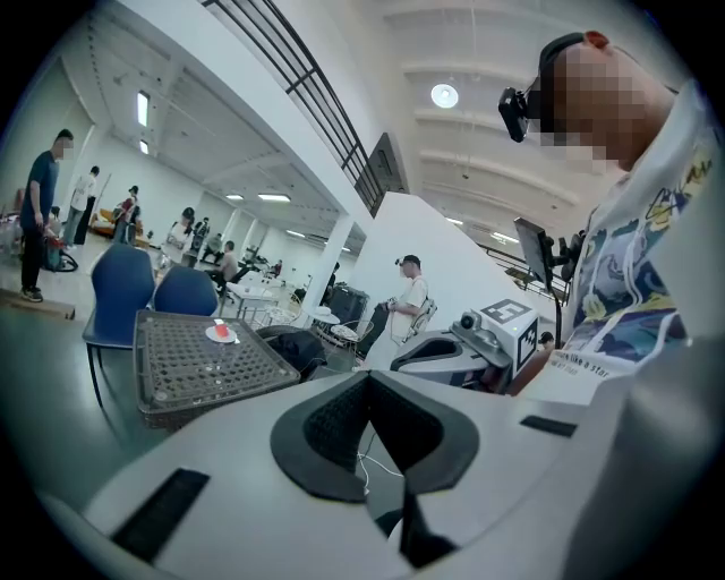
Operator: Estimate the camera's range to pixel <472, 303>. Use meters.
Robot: 3.133m
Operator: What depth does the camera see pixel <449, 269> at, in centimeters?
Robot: 335.5cm
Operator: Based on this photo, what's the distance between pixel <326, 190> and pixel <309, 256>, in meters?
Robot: 4.670m
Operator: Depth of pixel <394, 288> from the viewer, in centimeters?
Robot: 359.3cm
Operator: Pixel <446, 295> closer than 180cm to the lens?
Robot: nope
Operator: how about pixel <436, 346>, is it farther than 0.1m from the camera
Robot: yep
